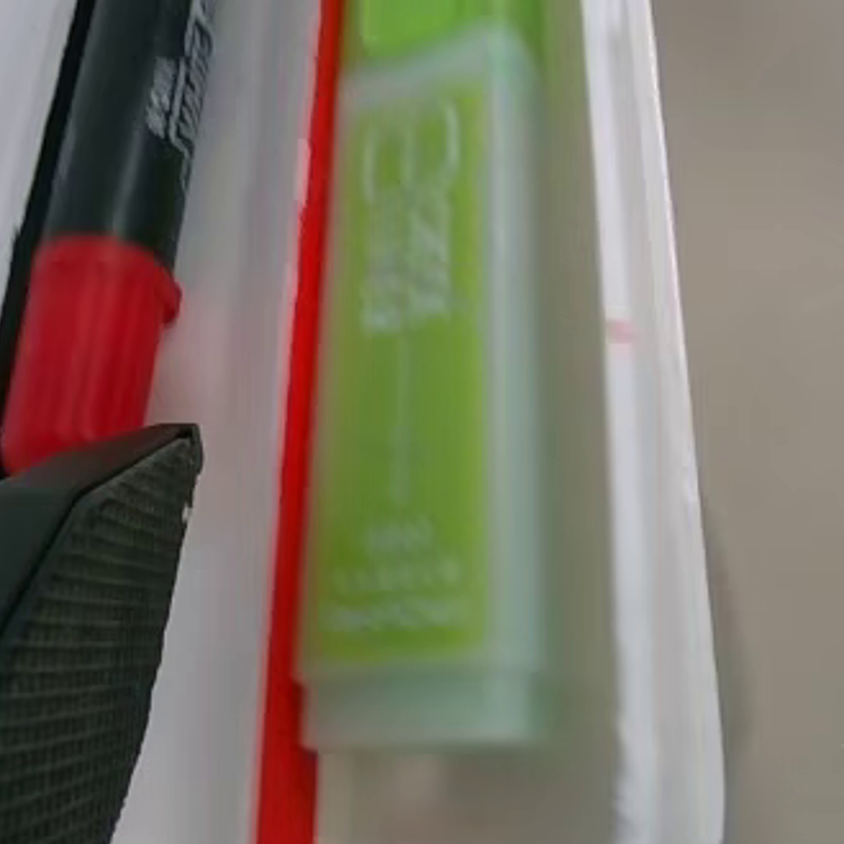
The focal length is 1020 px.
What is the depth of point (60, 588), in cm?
6.7
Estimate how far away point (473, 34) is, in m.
0.131
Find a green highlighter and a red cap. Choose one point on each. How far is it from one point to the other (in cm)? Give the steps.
Green highlighter: pixel (422, 647), depth ≈ 10.3 cm
Red cap: pixel (103, 296), depth ≈ 12.2 cm
Difference across the image ≈ 5.5 cm
Depth difference = 12.2 - 10.3 = 1.9 cm
Straight-line distance = √(difference across the image² + depth difference²) = √(5.5² + 1.9²) = 5.8 cm
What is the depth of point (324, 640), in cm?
10.9
